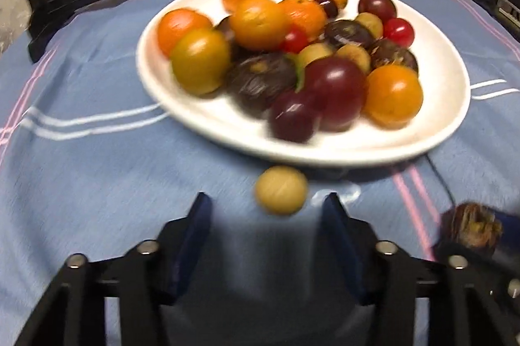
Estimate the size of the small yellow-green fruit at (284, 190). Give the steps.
True size ≈ 2.5 cm
Edges: (254, 190), (308, 190)
Size in pixels = 308 - 254 = 54 px
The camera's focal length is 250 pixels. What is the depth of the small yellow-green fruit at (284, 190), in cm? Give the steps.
Depth = focal length × true size / size in pixels = 250 × 2.5 / 54 = 11.6 cm
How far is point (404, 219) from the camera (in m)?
0.115
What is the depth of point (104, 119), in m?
0.157
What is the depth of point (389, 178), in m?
0.130
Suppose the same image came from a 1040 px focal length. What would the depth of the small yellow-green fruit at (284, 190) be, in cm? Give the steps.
Depth = focal length × true size / size in pixels = 1040 × 2.5 / 54 = 48.1 cm
